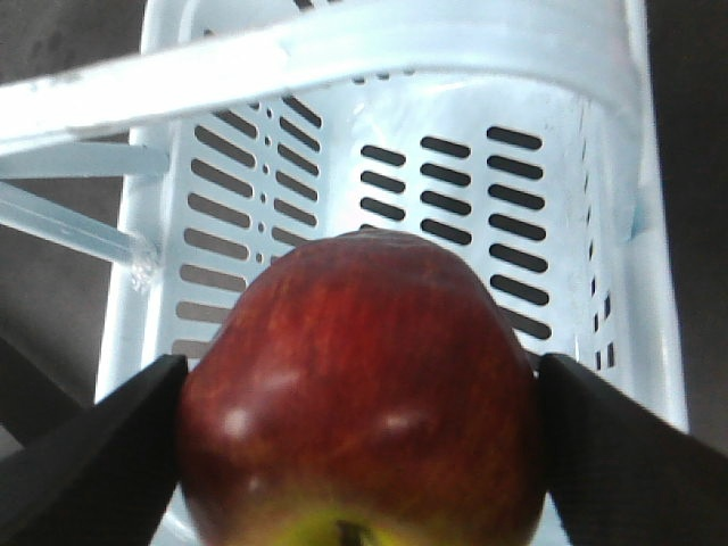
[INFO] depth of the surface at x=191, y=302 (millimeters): 246
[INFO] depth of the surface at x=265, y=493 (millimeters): 91
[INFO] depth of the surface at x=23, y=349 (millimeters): 446
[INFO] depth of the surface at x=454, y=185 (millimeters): 353
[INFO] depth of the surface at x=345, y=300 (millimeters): 99
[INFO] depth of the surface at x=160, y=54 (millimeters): 109
